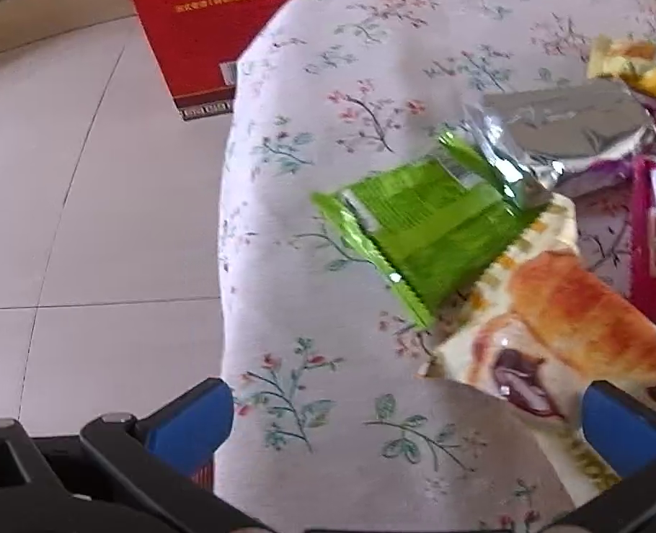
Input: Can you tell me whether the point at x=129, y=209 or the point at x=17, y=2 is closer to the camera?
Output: the point at x=129, y=209
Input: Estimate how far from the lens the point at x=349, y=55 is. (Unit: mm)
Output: 307 millimeters
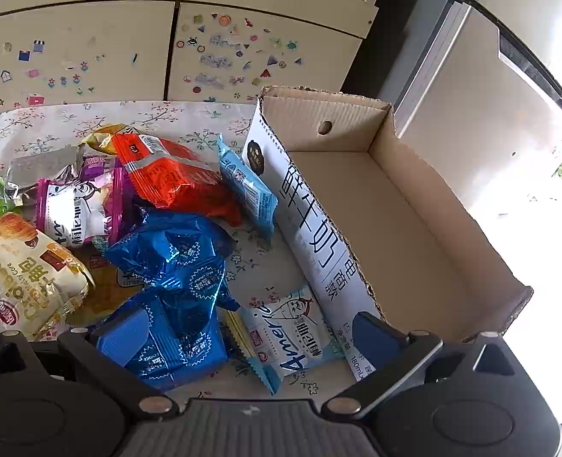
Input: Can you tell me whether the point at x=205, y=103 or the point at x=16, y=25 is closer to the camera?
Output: the point at x=16, y=25
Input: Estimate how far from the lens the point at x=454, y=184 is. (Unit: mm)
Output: 586 millimeters
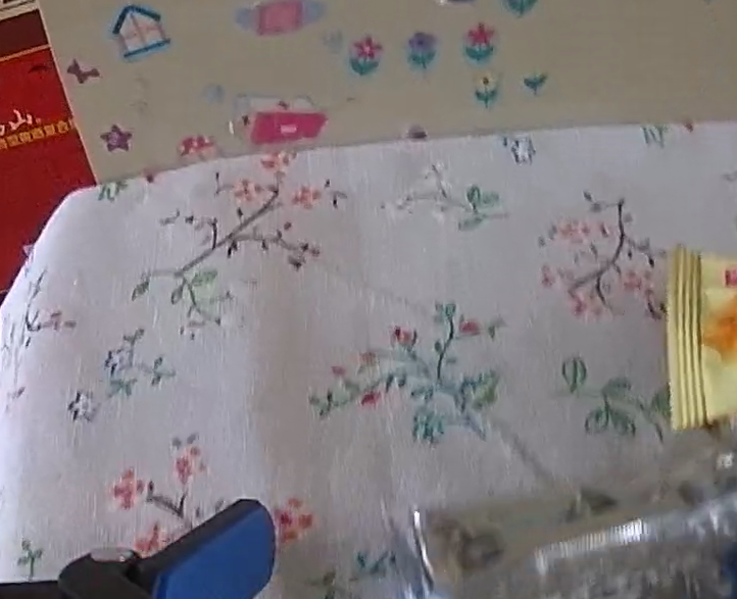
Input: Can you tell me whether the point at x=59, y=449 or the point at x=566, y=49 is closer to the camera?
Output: the point at x=59, y=449
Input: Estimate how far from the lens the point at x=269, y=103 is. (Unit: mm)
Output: 249 millimeters
